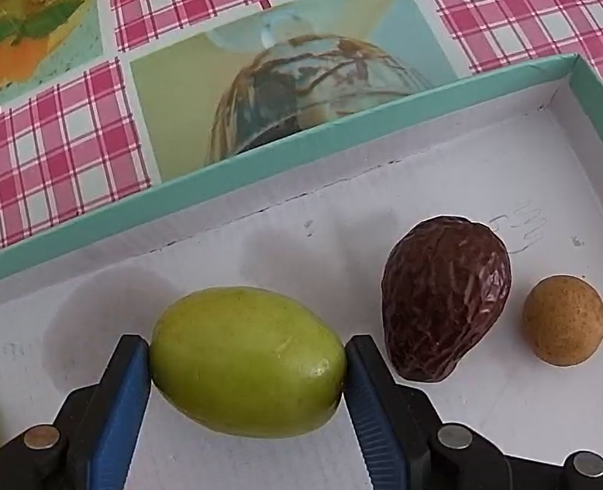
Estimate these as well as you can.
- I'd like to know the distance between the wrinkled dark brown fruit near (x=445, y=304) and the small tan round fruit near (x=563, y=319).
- 0.037 meters
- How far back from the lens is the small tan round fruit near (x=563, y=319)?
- 0.116 meters
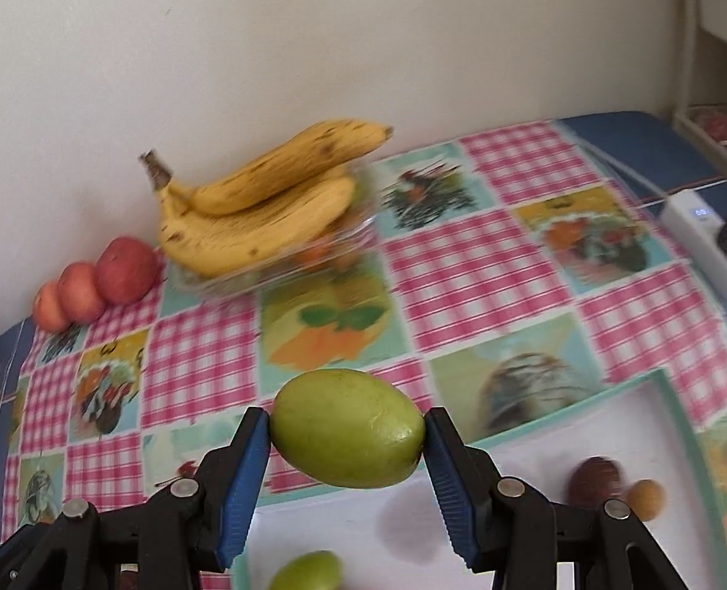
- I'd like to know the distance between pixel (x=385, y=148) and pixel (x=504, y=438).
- 0.331 meters
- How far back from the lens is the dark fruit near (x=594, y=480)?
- 0.157 meters
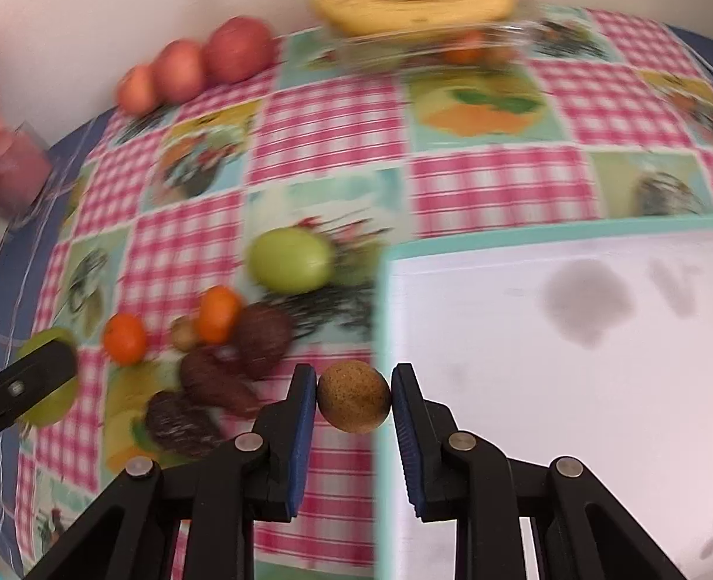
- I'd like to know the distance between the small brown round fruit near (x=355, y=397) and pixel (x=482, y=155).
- 0.181 meters
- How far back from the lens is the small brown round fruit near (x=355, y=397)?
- 0.113 meters
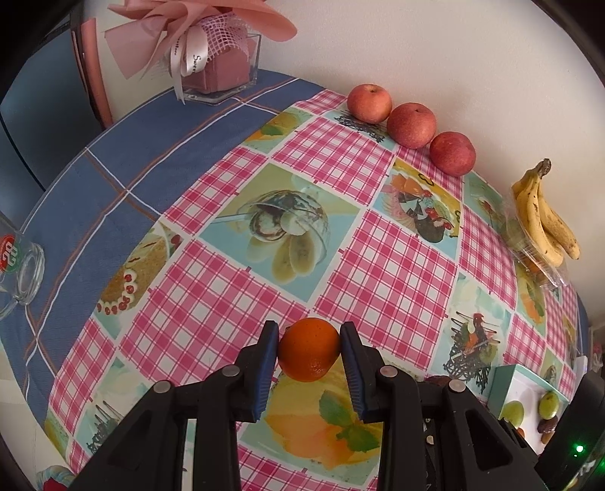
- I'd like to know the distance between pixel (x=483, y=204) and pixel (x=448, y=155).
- 0.107 meters
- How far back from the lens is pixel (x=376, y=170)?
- 0.256 meters
